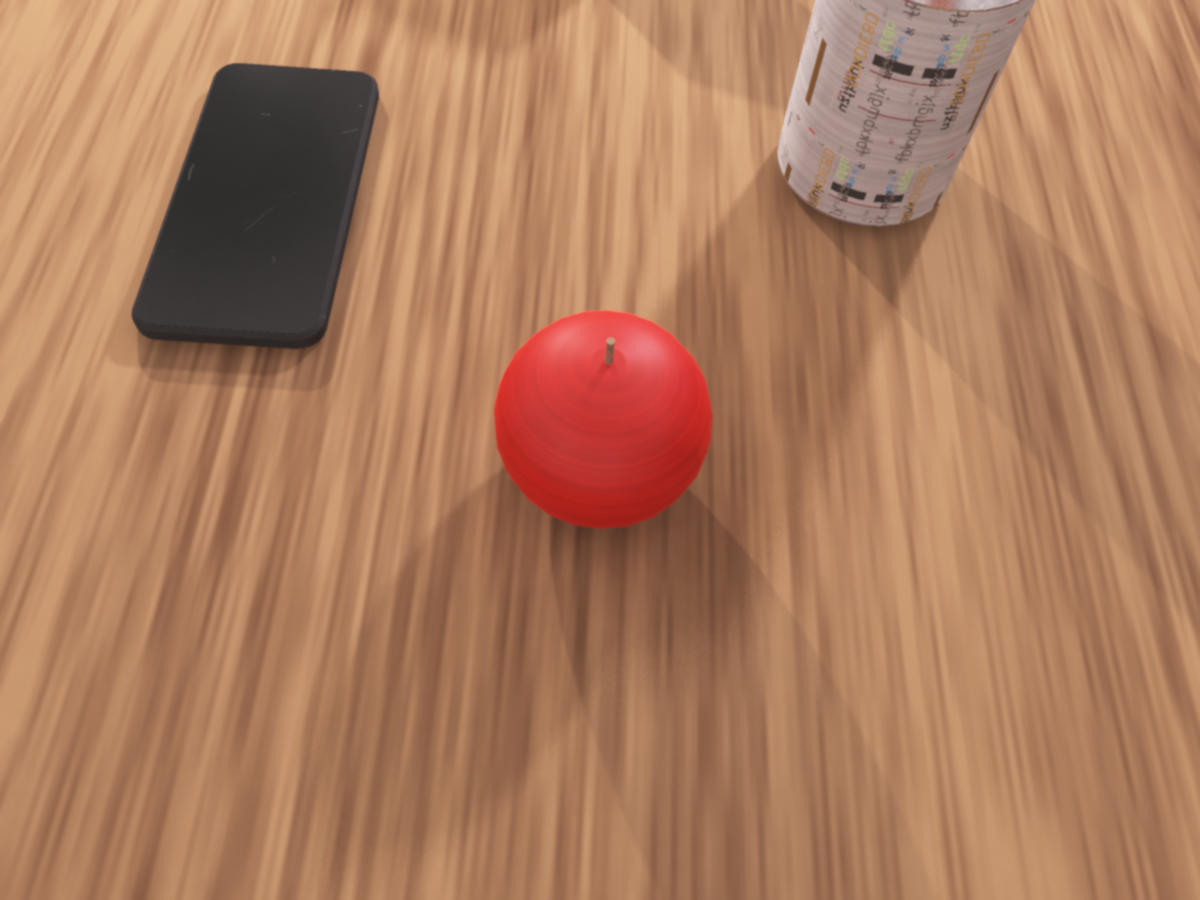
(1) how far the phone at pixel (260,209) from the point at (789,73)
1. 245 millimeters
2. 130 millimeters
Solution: 1
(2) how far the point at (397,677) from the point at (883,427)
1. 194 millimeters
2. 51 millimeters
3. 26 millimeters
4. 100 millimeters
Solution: 1
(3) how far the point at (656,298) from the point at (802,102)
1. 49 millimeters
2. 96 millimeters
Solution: 2
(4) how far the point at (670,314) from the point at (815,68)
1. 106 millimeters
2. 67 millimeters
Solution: 1
